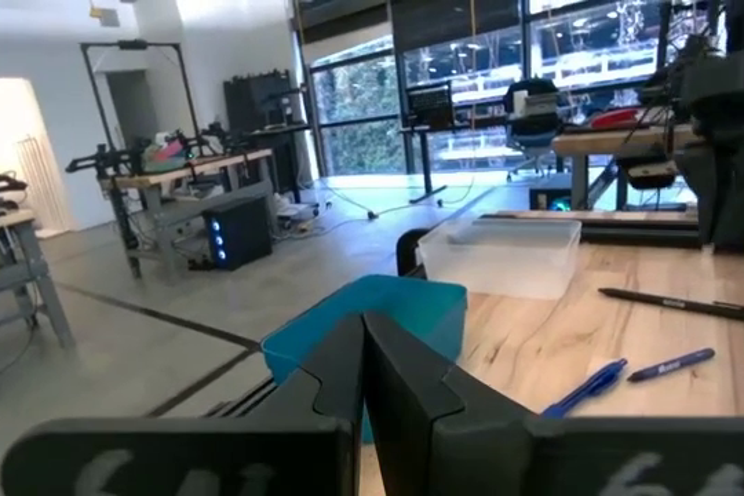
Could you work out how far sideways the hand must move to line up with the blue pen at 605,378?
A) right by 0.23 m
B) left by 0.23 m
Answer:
A
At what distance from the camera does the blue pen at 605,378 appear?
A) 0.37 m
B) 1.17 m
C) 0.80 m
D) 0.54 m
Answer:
A
